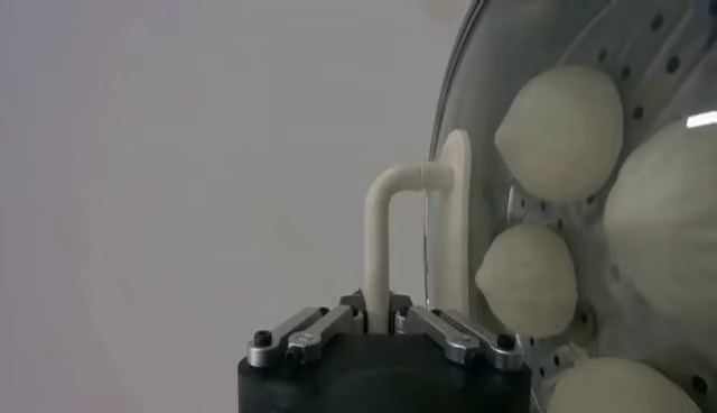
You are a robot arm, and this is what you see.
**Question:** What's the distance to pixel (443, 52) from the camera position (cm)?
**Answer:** 52

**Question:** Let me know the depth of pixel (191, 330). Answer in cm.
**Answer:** 49

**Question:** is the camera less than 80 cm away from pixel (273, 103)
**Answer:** yes

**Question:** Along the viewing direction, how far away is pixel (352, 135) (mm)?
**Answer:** 511

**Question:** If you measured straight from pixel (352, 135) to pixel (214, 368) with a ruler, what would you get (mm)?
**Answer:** 365

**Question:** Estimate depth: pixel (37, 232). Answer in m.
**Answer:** 0.48

